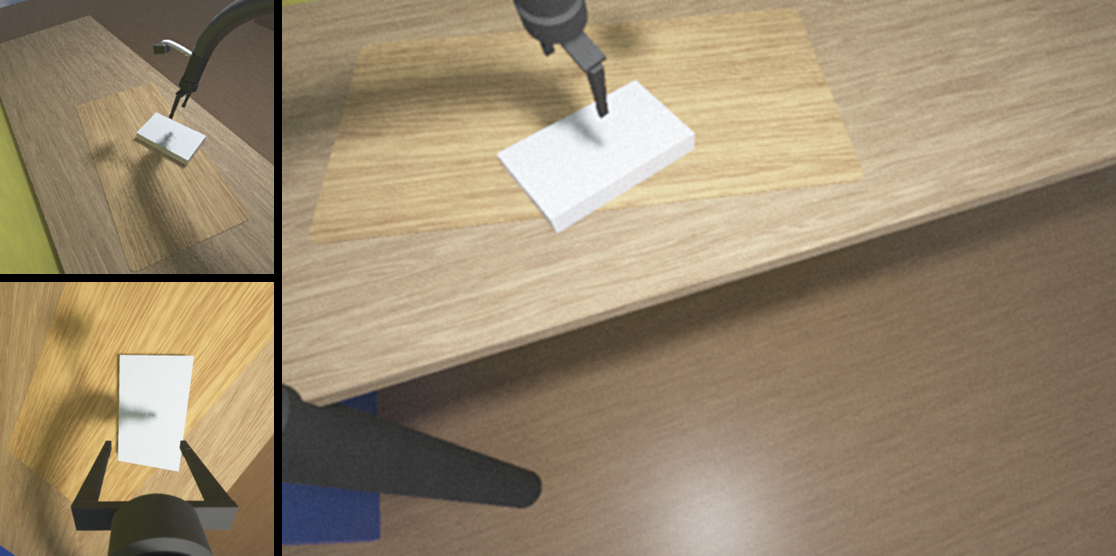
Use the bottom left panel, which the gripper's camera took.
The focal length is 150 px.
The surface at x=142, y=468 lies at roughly 35.5 cm from the camera.
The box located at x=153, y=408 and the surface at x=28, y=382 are 32.6 cm apart.
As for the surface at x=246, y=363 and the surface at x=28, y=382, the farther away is the surface at x=28, y=382.
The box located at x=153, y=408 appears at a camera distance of 28.4 cm.
